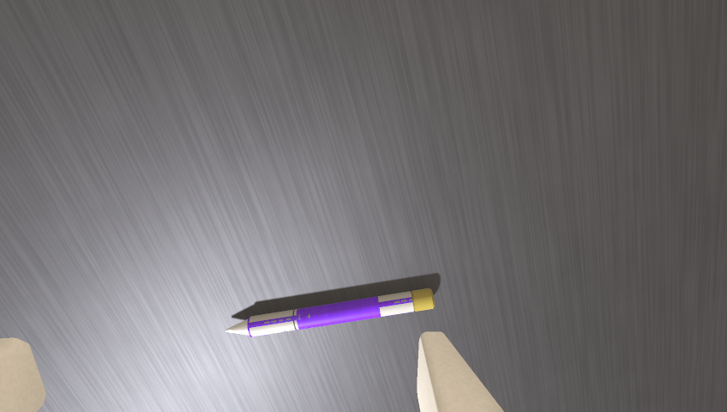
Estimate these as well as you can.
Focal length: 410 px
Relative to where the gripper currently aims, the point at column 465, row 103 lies 7.8 cm to the right and 4.2 cm up.
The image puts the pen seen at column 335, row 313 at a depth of 21.6 cm.
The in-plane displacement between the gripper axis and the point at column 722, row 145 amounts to 20.6 cm to the right and 2.1 cm up.
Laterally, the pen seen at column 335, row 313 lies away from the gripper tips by 1.6 cm to the right.
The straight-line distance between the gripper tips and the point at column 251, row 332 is 13.6 cm.
